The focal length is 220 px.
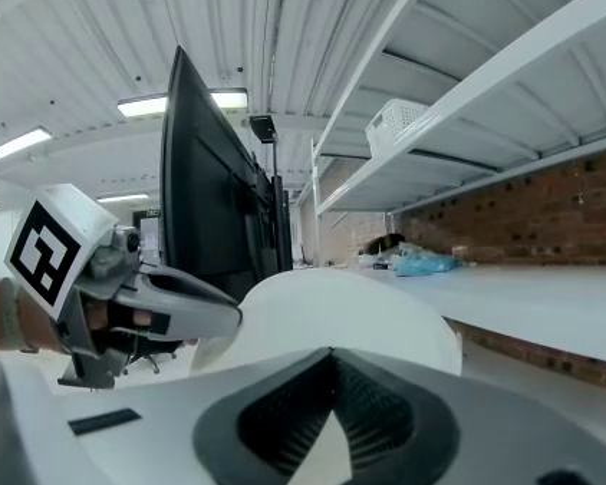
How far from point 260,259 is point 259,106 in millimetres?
2232

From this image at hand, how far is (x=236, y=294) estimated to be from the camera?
0.561 meters

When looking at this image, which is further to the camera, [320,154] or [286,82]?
[286,82]

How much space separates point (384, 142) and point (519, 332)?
0.739 m

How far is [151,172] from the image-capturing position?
3446 mm

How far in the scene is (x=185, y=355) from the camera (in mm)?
2312

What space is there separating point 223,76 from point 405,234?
86.95 inches

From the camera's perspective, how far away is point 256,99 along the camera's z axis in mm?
2175

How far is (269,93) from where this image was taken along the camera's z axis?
209.5 cm

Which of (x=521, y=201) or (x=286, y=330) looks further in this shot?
(x=521, y=201)

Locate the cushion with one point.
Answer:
(339, 307)

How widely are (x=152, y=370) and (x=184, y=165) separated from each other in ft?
7.828

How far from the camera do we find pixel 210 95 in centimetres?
57.3

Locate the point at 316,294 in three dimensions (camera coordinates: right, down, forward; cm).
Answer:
(1.1, 4.5, 18.3)

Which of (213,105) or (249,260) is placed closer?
(213,105)

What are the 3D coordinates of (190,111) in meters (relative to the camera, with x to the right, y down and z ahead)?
(-0.283, -0.317, 0.464)

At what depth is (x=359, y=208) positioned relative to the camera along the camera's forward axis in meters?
1.442

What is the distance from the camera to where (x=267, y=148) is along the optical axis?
10.719ft
